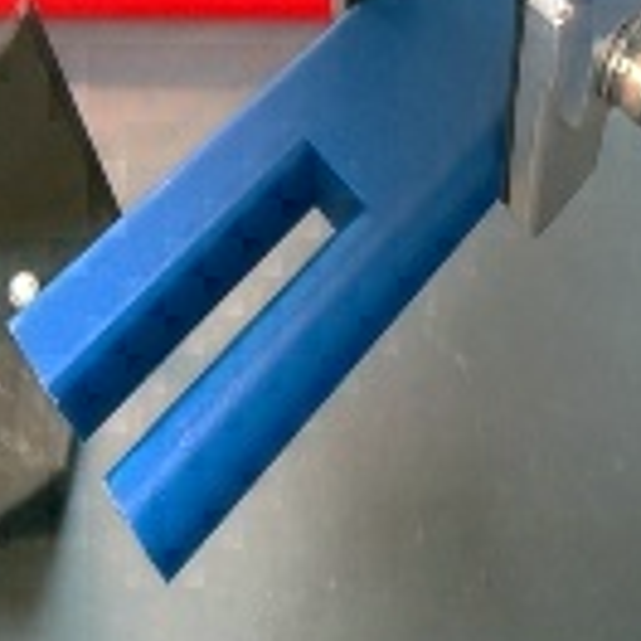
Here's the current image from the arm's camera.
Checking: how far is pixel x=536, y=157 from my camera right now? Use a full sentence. The range from the camera to pixel x=536, y=157 is 11.5 cm.
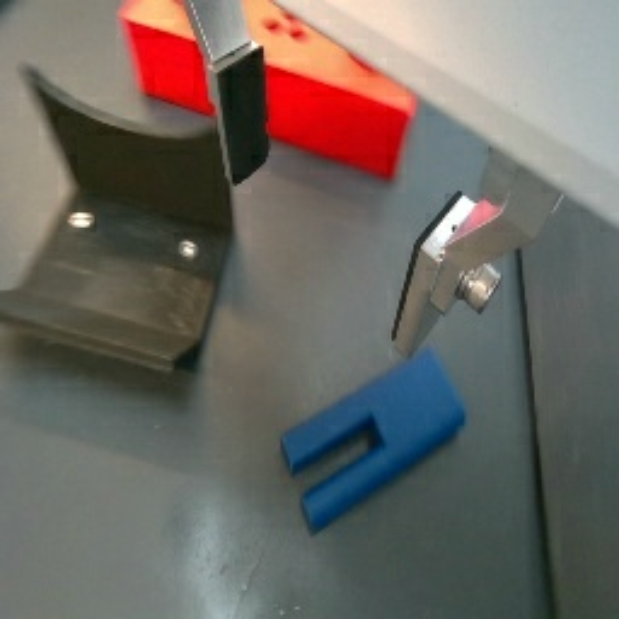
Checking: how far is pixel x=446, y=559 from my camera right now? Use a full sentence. The range from the camera to pixel x=446, y=559 is 19.5 cm.
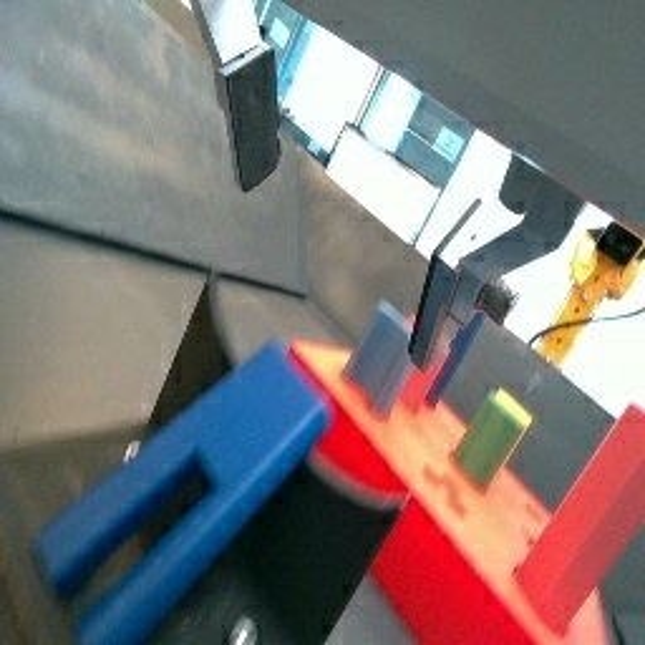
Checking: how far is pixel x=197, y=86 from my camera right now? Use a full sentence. The range from the camera to pixel x=197, y=86 is 47.0 cm.
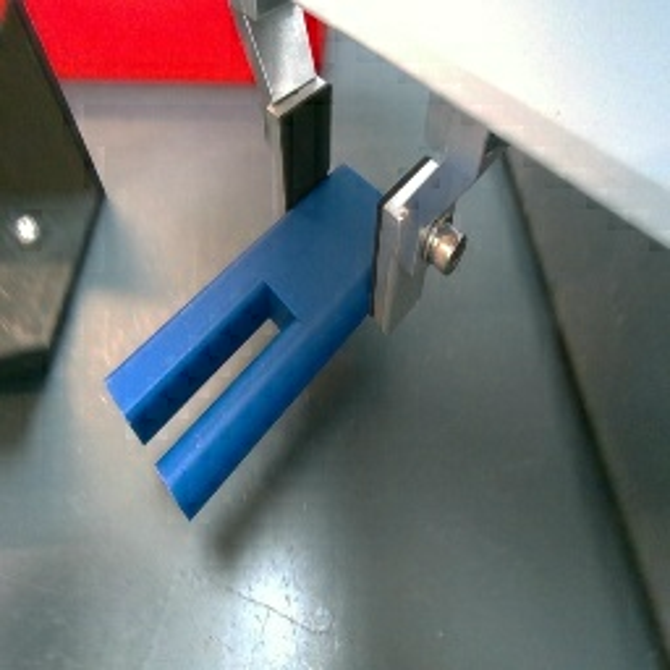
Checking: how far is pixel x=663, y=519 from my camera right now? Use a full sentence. The range from the camera to pixel x=663, y=519 is 11.9 cm.
